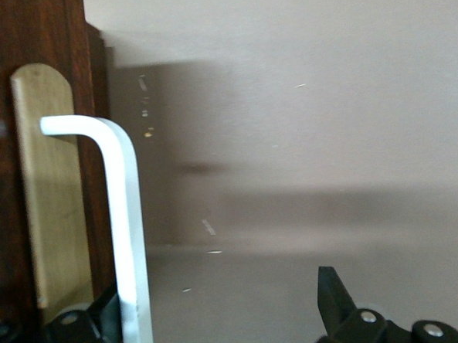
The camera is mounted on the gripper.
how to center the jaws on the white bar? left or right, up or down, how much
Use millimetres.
Relative to where the gripper currently aims, the white bar lies 43 millimeters left and 73 millimeters up.
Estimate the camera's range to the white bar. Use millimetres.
The white bar sits 117 millimeters from the camera.
